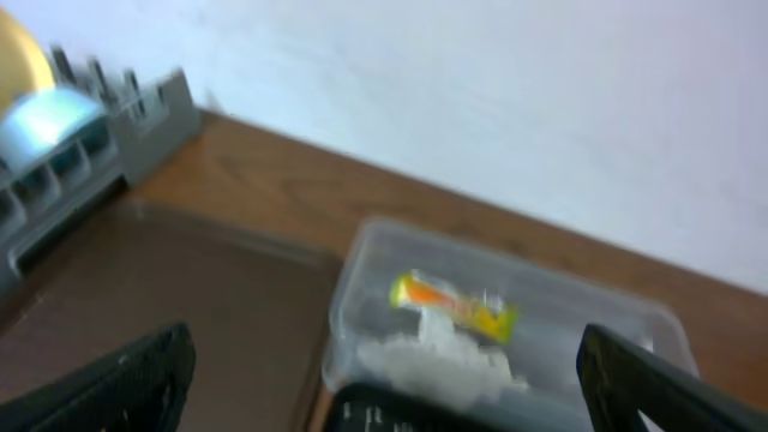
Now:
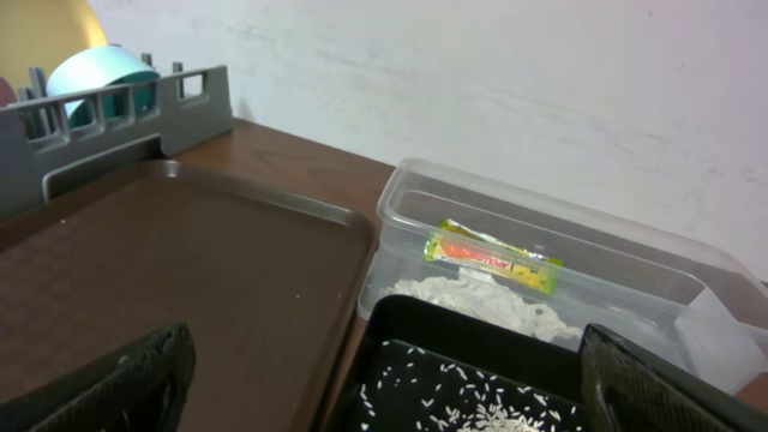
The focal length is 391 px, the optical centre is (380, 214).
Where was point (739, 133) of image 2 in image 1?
[721, 150]
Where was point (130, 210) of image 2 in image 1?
[104, 273]
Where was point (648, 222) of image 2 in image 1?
[620, 224]
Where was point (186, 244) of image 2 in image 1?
[162, 311]
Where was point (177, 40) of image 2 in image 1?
[123, 26]
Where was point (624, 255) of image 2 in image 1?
[577, 302]
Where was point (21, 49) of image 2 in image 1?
out of view
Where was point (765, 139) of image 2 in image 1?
[746, 157]
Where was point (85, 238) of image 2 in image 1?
[66, 318]
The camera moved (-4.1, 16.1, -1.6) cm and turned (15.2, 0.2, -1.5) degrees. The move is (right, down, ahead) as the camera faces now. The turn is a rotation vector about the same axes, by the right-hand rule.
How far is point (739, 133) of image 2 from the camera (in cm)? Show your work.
Same point in image 1: (721, 150)
Lens distortion: small
Without the rotation = (721, 150) rotated by (-15.2, -0.2, 1.5) degrees = (717, 263)
Parallax in y = 263 - 133 = 130 px
Pixels from centre = 263 - 214 = 49 px
Depth = (focal length * move down - pixels from centre * move ahead) / parallax = (391 * 16.1 - 49 * (-1.6)) / 130 = (6295.1 - (-78.4)) / 130 = 6373.5 / 130 = 49.0 cm
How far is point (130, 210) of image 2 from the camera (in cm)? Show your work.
Same point in image 1: (104, 273)
Lens distortion: small
Without the rotation = (104, 273) rotated by (-15.2, -0.2, 1.5) degrees = (77, 378)
Parallax in y = 378 - 210 = 168 px
Pixels from centre = 378 - 214 = 164 px
Depth = (focal length * move down - pixels from centre * move ahead) / parallax = (391 * 16.1 - 164 * (-1.6)) / 168 = (6295.1 - (-262.4)) / 168 = 6557.5 / 168 = 39.0 cm
